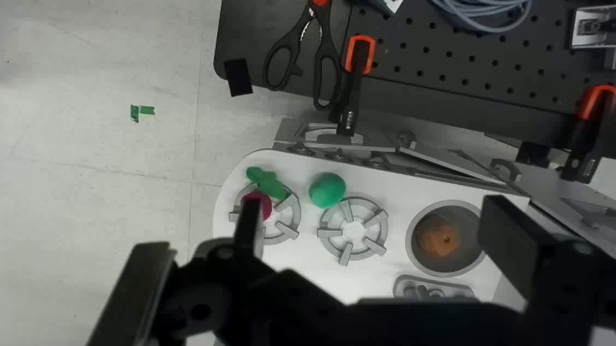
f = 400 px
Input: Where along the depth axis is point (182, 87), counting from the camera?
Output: 1204 millimeters.
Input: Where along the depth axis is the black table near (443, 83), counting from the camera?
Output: 563 millimeters.
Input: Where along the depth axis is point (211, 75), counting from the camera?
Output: 1191 millimeters.
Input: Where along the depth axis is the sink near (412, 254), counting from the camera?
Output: 790 millimeters.
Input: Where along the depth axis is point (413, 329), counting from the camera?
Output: 89 millimeters.
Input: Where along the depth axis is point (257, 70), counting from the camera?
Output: 568 millimeters.
